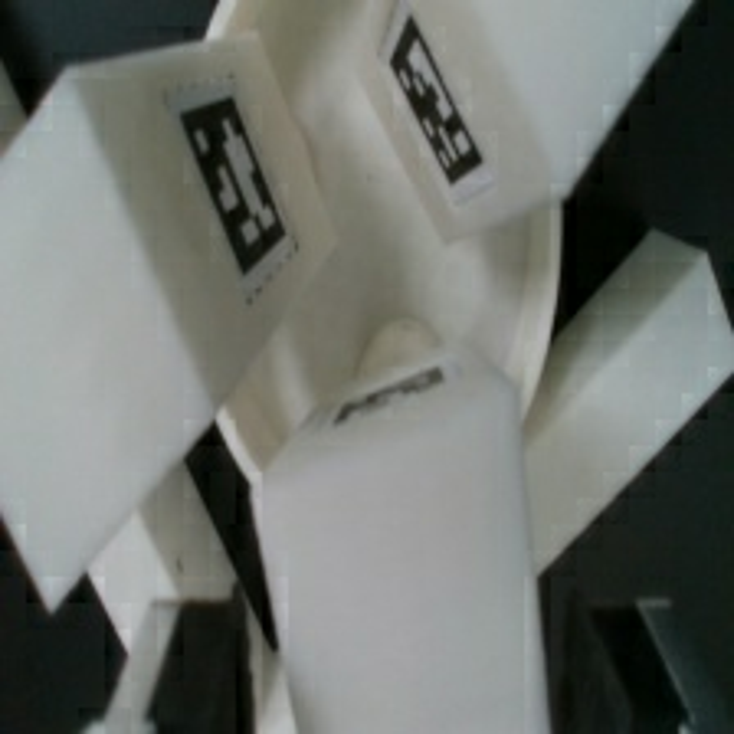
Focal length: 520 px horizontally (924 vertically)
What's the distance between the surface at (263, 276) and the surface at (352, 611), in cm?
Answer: 5.0 centimeters.
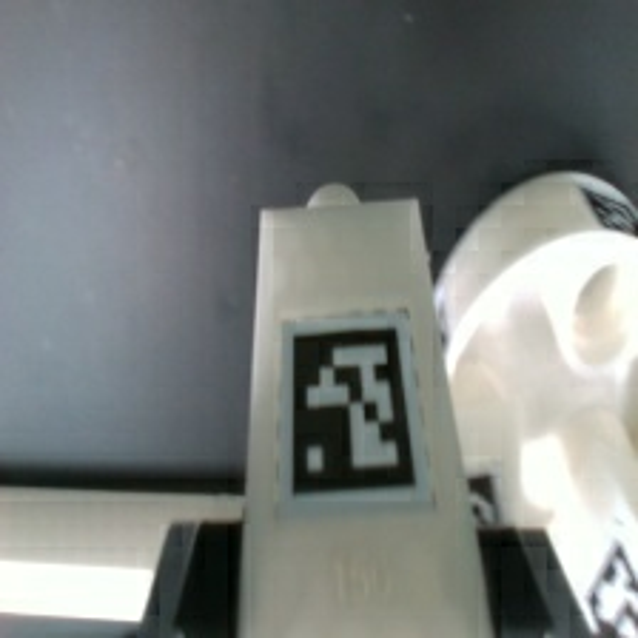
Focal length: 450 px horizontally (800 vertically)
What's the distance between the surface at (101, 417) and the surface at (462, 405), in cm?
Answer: 17.7 centimeters.
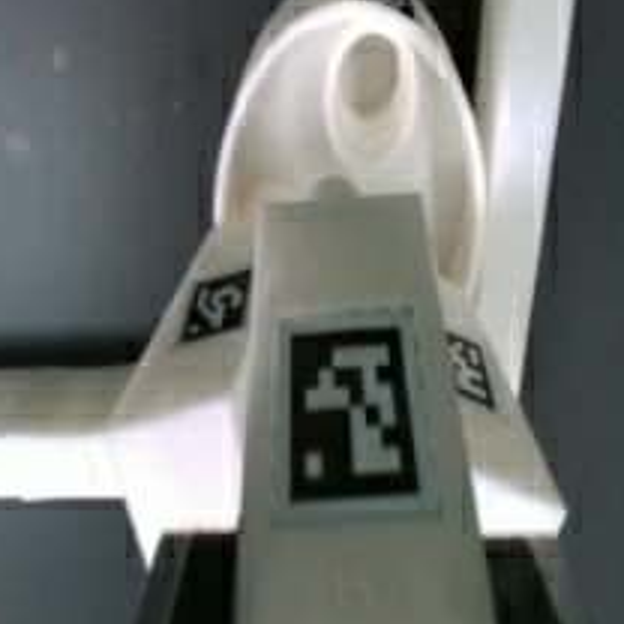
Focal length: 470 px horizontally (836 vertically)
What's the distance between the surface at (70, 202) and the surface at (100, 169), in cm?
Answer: 1.8 centimeters.
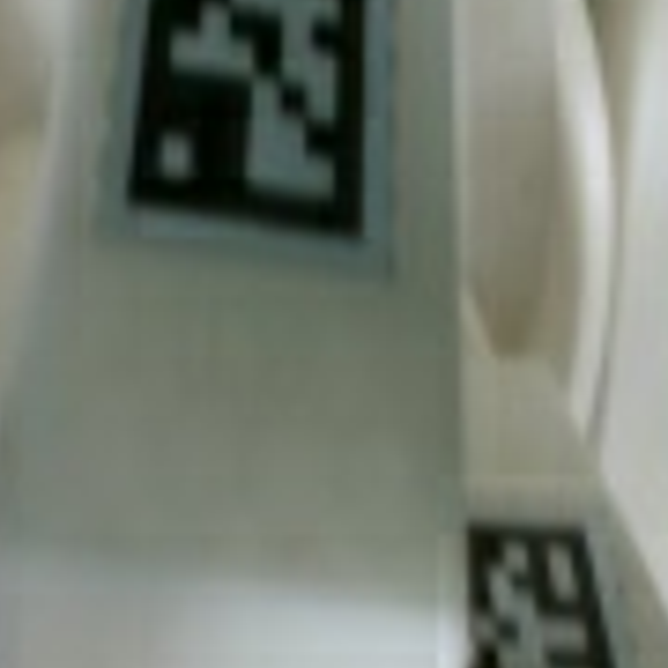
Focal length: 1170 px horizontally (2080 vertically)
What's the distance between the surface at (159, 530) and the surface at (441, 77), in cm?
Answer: 3.7 centimeters.
